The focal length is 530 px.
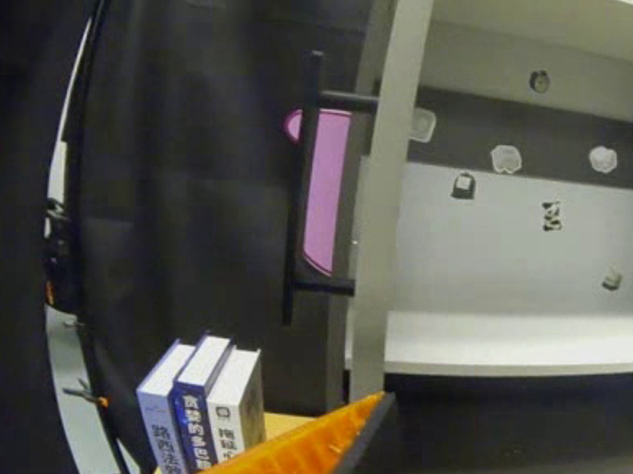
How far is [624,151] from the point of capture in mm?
682

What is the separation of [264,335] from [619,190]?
62.8cm

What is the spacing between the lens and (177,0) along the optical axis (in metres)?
0.73

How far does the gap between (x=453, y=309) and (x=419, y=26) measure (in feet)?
1.74

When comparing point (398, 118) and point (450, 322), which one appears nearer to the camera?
point (398, 118)

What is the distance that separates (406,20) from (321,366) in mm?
754

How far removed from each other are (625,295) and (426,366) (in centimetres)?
46.1

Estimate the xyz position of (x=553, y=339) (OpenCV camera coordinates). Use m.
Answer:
(0.266, 0.143, 0.555)

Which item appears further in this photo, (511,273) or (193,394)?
(511,273)

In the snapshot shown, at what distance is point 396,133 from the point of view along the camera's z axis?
0.21m

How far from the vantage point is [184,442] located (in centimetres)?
55.9

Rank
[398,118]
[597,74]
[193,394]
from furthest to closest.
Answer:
[597,74], [193,394], [398,118]

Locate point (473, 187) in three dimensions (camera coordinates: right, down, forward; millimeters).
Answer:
(221, -80, 710)

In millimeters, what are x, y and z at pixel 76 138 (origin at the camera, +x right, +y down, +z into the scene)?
(-384, -148, 735)

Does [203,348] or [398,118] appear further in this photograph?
[203,348]

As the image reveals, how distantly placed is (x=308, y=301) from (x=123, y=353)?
0.34 metres

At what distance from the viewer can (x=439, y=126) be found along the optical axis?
70.0 cm

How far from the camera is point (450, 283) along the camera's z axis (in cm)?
74.1

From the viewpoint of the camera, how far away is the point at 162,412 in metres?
0.54

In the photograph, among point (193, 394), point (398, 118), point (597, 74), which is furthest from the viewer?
point (597, 74)

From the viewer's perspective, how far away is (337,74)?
738mm

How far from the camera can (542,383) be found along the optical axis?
2.382 ft

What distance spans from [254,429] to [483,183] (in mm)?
499
